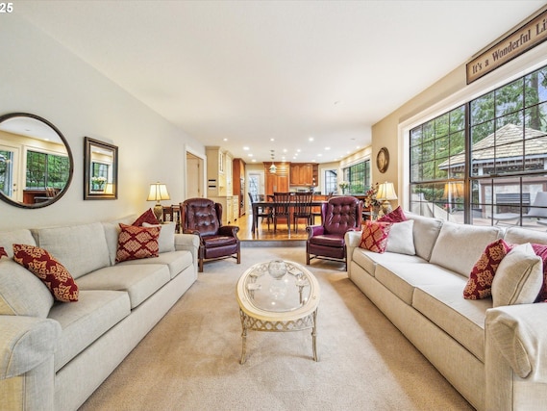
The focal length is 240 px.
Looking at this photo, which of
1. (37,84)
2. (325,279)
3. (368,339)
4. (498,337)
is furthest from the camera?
(325,279)

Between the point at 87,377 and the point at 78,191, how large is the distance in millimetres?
2246

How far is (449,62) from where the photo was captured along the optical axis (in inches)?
113

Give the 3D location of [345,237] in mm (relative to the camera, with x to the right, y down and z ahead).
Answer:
(998, 440, 3290)

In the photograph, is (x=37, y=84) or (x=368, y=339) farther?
(x=37, y=84)

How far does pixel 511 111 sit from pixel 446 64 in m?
0.93

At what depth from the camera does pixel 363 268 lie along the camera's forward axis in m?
2.79

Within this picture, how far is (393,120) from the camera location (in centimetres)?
467

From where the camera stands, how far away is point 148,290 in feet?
6.73

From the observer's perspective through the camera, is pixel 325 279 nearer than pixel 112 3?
No

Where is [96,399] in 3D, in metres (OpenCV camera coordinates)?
(-1.00, 1.10, 1.37)

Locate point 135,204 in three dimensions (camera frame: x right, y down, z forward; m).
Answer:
(-2.26, -0.01, 3.95)

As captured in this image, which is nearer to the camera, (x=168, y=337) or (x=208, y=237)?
(x=168, y=337)

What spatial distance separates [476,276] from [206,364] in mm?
1903

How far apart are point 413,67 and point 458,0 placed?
1.10 meters

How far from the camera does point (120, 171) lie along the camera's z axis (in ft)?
11.8

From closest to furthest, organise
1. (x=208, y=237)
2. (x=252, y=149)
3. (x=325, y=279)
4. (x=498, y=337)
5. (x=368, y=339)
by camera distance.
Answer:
(x=498, y=337)
(x=368, y=339)
(x=325, y=279)
(x=208, y=237)
(x=252, y=149)

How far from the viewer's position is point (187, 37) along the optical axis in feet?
7.80

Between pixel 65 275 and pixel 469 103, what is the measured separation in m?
4.51

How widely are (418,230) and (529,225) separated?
986 mm

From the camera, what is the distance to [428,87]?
140 inches

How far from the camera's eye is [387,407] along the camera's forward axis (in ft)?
4.23

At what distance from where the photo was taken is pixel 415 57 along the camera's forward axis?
9.02 feet
